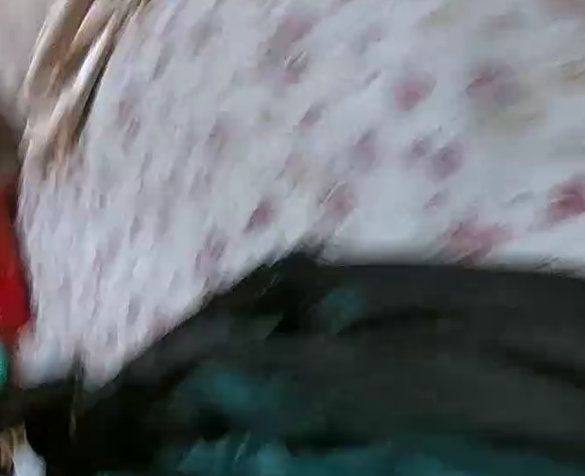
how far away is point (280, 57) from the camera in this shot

around 0.455 metres

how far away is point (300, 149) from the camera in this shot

around 0.443 metres

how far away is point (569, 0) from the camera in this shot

around 0.295 metres

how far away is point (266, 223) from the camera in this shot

around 0.465 metres

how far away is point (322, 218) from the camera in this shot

around 0.425 metres

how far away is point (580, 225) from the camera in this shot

around 0.299 metres

